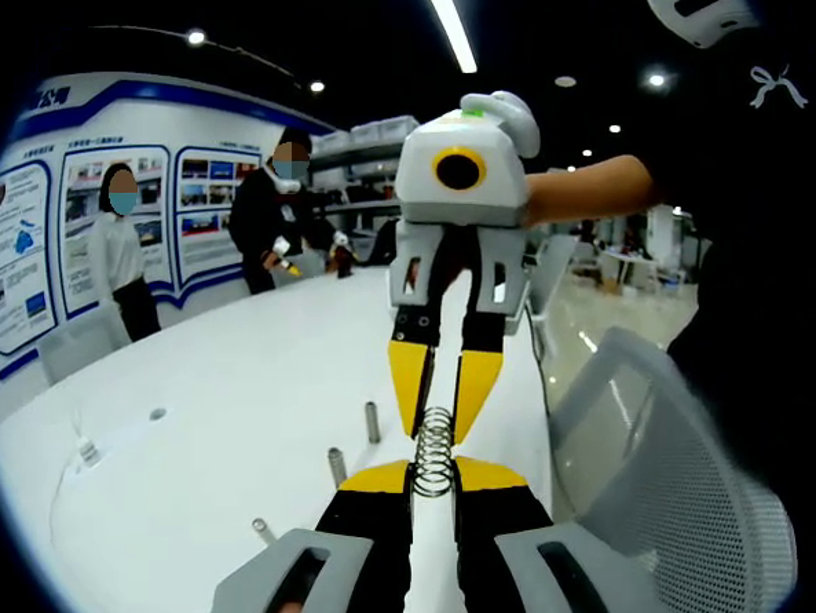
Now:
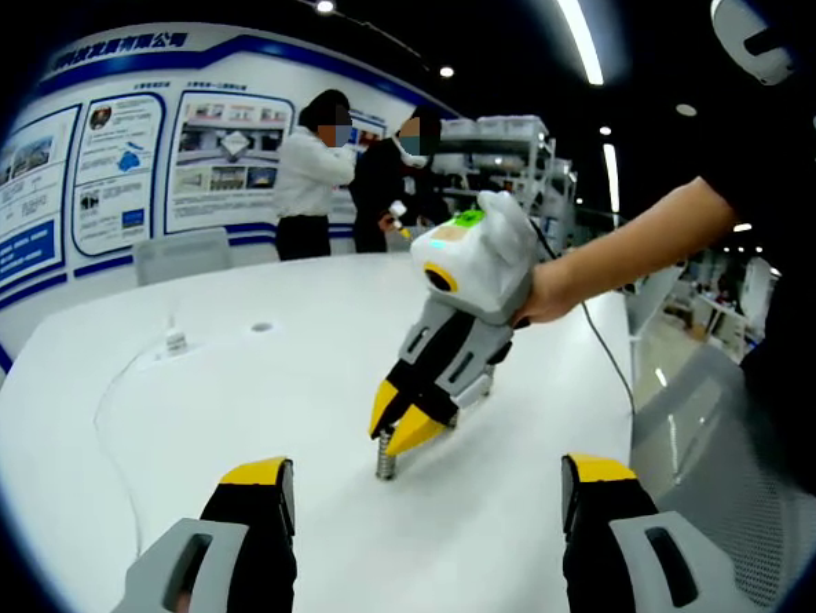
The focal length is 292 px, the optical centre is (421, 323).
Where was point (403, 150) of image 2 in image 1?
[277, 178]
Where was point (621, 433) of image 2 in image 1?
[539, 442]
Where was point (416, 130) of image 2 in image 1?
[288, 153]
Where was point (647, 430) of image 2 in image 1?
[569, 429]
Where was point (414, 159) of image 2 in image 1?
[289, 185]
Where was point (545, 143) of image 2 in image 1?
hidden
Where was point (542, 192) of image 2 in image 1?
hidden
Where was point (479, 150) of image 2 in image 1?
[358, 160]
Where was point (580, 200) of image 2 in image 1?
hidden
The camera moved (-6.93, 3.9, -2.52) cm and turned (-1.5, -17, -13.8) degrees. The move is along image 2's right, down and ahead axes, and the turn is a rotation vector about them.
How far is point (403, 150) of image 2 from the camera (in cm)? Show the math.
Same point in image 1: (277, 178)
Lens distortion: too large to triangulate
Depth ≈ 133.7 cm
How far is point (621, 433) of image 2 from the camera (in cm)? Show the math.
Same point in image 1: (539, 442)
Lens distortion: too large to triangulate
Depth ≈ 31.0 cm
